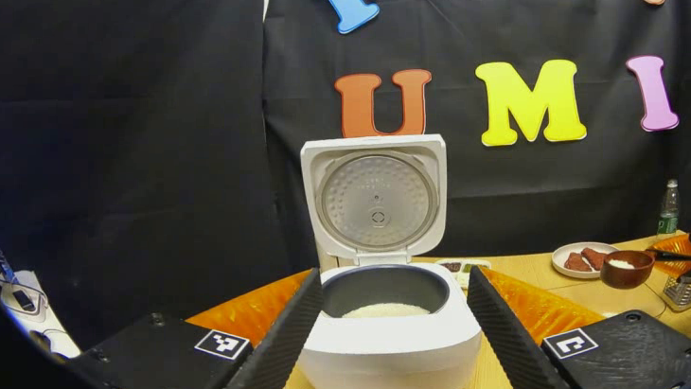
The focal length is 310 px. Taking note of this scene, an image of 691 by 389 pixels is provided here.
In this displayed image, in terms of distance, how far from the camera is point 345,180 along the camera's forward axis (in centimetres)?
47.2

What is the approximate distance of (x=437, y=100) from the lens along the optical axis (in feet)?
2.683

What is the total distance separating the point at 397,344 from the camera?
27.2cm

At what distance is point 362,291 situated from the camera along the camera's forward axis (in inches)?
19.23

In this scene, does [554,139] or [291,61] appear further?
[291,61]

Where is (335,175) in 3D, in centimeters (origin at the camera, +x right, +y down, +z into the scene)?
(-1.6, -3.3, 46.8)

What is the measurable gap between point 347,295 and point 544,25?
97.6 centimetres

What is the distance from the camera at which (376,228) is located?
507 millimetres

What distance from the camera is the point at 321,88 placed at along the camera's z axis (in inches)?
36.48

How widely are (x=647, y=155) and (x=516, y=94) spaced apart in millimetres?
504

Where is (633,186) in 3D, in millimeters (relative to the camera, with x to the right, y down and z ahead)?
(861, 29, 613)

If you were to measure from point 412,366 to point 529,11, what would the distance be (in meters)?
1.038

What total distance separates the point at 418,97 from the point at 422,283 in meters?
0.625

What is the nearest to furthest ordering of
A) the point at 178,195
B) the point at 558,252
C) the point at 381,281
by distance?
the point at 381,281, the point at 558,252, the point at 178,195

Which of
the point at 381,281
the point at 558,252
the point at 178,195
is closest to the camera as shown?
the point at 381,281

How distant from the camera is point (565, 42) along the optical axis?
61.6 cm

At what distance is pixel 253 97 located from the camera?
0.933m

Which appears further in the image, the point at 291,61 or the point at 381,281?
the point at 291,61

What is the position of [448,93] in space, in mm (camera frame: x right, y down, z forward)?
(299, -335, 804)

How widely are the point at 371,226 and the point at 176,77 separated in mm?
711

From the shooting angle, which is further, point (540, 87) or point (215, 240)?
point (215, 240)

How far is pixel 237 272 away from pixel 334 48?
2.911 ft

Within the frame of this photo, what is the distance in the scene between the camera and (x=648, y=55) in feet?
1.563
